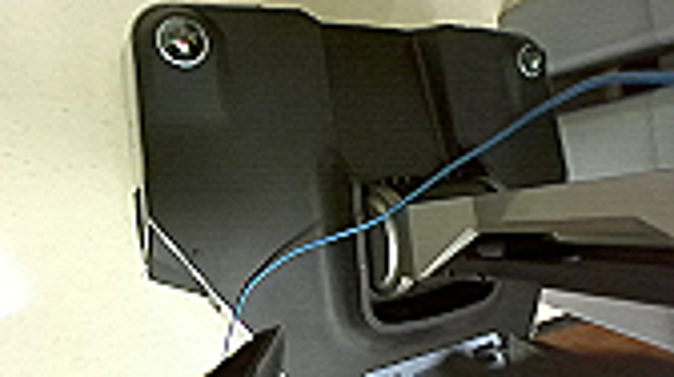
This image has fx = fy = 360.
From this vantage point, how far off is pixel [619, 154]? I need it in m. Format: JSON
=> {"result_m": 0.781}
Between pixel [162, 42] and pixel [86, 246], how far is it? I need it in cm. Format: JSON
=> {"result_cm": 41.6}
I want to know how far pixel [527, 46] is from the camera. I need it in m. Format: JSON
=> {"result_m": 0.604}
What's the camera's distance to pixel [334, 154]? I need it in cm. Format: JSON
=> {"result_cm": 45.7}
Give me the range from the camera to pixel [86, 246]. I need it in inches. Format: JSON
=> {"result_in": 24.5}
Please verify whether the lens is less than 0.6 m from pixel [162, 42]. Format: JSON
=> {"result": true}
